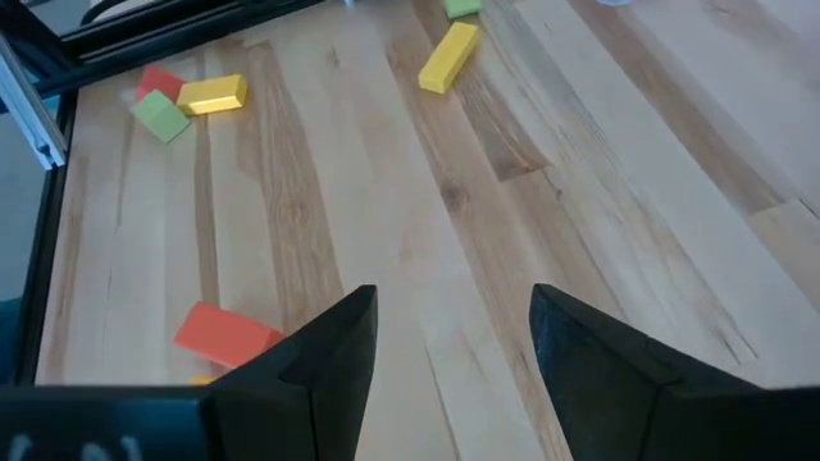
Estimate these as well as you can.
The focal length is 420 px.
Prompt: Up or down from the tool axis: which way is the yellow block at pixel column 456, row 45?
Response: Up.

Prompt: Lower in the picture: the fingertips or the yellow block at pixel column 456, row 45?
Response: The fingertips.

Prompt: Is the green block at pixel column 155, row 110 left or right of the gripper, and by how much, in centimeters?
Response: Left by 24.6 centimeters.

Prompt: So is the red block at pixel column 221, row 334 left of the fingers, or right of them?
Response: Left.

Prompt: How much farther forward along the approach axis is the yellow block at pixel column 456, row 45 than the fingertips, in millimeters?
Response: 301 millimeters.

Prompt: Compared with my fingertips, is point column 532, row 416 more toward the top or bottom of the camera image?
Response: Bottom.

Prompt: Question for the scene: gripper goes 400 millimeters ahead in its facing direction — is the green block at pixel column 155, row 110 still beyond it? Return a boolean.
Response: False

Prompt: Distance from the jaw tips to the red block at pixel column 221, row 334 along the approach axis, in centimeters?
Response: 12.2 centimeters.

